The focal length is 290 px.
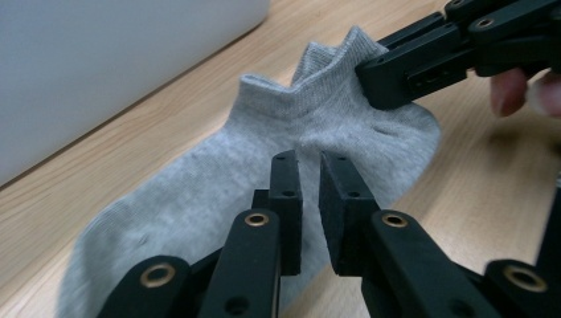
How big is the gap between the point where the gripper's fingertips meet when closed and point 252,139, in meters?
0.03

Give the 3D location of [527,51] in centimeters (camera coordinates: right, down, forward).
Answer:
(8.6, -3.8, 9.9)

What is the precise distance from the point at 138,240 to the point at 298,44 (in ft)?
0.55

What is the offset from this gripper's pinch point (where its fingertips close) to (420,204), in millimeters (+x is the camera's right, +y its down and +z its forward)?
(59, 15, 27)

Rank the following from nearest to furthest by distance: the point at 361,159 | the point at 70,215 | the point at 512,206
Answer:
the point at 361,159 → the point at 70,215 → the point at 512,206

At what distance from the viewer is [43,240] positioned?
11.7cm

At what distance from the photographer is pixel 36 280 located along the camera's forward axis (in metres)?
0.11

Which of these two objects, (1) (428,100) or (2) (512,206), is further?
(1) (428,100)

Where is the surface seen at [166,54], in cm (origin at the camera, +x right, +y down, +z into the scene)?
(-6.3, -5.7, 15.6)

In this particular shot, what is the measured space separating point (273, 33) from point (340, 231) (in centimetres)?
17.9

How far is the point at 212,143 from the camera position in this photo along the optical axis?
125mm

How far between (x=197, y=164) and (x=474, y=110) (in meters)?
0.17

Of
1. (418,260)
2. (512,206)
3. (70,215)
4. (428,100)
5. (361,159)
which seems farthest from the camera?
(428,100)

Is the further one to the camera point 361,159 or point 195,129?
point 195,129

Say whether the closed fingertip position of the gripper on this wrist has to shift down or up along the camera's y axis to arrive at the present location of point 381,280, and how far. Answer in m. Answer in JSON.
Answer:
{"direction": "down", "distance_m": 0.020}

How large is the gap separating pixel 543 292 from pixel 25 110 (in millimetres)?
168

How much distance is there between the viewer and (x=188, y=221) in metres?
0.10

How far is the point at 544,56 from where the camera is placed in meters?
0.10

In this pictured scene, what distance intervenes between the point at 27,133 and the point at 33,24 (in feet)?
0.15

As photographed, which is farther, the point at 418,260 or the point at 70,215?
the point at 70,215

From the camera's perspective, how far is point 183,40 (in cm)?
16.0

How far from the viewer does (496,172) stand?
0.510 ft

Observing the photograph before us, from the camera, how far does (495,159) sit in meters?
0.16

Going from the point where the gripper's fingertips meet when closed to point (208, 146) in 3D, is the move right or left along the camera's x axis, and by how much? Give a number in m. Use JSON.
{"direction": "left", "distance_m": 0.041}

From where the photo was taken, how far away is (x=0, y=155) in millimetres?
118

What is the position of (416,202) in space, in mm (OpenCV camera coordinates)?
(67, 21, 141)

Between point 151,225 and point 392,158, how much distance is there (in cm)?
9.0
